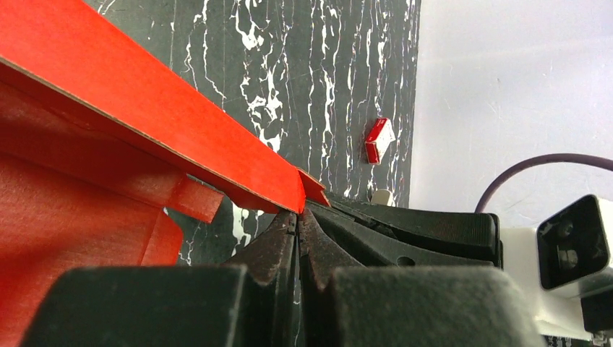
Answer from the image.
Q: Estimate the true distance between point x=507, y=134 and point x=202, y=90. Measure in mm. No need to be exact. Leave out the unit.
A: 635
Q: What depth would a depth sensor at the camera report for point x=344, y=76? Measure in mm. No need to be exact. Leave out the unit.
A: 371
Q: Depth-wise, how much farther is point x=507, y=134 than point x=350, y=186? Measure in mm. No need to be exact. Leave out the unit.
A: 211
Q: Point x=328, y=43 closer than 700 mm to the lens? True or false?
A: True
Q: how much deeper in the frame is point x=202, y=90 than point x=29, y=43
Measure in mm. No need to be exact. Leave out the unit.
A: 136
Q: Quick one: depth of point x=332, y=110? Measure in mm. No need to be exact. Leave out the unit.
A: 351
